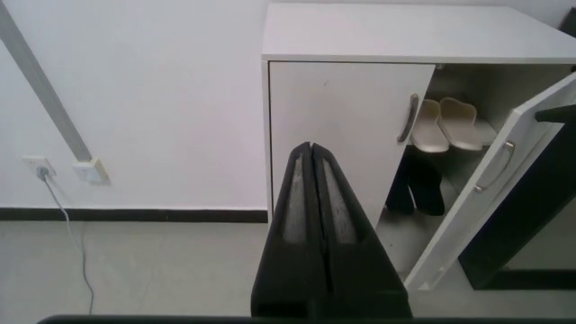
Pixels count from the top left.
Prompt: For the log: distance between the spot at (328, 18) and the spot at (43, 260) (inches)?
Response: Looks like 49.4 in.

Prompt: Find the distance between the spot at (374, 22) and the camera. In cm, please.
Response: It's roughly 55.5 cm from the lens.

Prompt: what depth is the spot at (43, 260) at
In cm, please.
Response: 106.5 cm or so.

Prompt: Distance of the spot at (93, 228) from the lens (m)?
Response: Its depth is about 1.155 m.

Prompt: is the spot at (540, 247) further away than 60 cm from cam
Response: yes

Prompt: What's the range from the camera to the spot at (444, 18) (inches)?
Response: Close to 23.3 in.

